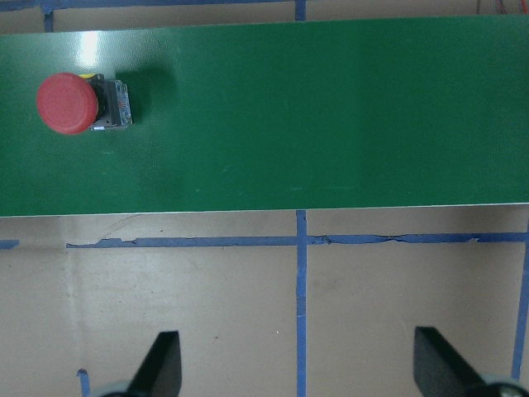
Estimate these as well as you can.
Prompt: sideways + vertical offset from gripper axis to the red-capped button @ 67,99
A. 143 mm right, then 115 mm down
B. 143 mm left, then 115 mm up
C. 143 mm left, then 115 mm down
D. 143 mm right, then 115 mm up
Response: B

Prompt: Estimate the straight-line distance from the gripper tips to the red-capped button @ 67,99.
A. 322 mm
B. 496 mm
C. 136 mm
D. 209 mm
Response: D

